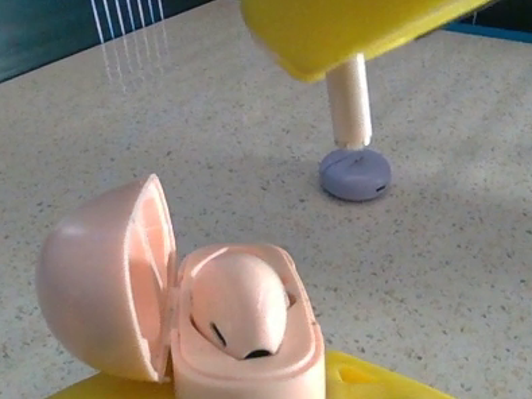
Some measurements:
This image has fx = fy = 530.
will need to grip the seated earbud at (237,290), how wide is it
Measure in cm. ~1.3 centimetres
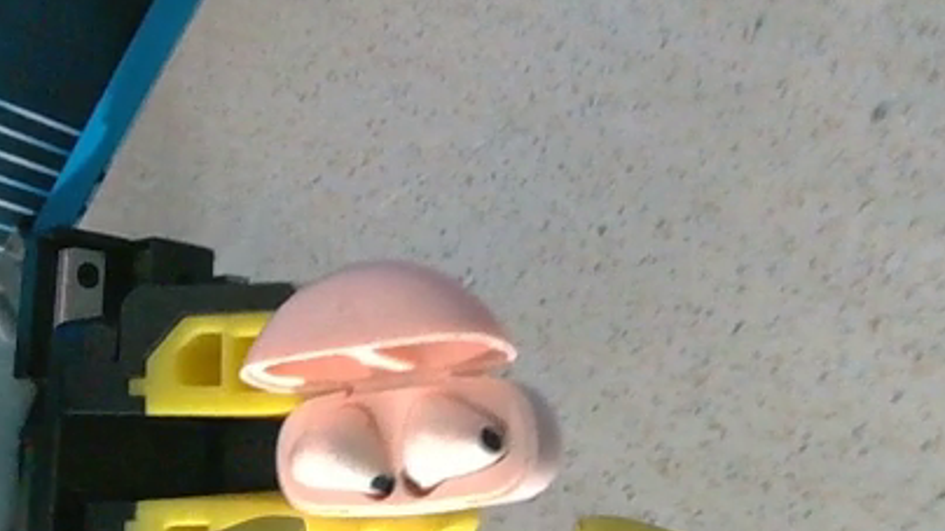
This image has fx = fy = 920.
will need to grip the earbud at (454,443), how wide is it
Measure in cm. ~1.6 centimetres
